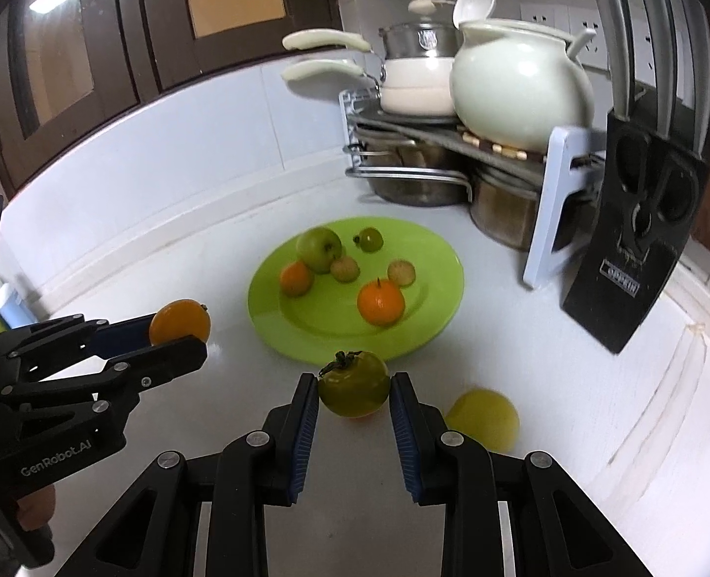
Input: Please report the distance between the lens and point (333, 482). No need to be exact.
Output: approximately 18 cm
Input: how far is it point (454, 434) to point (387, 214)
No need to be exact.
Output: approximately 39 cm
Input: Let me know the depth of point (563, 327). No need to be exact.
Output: approximately 24 cm
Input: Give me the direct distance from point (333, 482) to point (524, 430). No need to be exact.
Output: approximately 14 cm
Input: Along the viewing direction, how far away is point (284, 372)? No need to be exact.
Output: approximately 25 cm
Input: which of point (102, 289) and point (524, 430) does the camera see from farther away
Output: point (102, 289)
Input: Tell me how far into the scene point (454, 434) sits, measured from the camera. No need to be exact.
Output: approximately 8 cm
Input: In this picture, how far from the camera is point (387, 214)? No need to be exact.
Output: approximately 44 cm
